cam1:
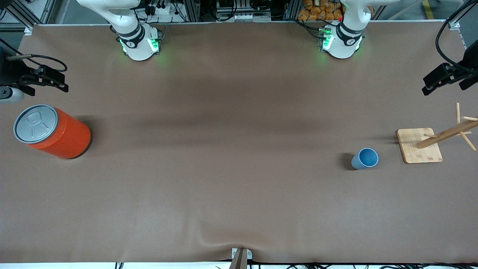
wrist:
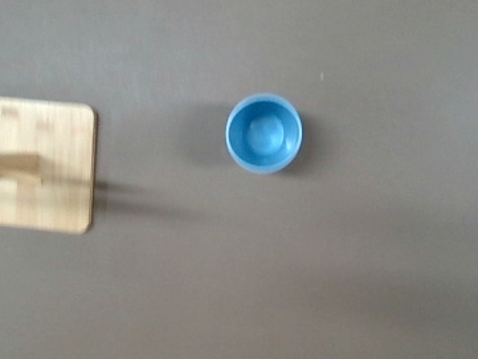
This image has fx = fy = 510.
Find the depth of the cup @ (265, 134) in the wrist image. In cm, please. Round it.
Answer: 63
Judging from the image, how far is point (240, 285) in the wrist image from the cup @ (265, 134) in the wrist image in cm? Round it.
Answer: 20
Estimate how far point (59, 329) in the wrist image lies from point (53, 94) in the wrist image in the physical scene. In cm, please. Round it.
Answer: 31
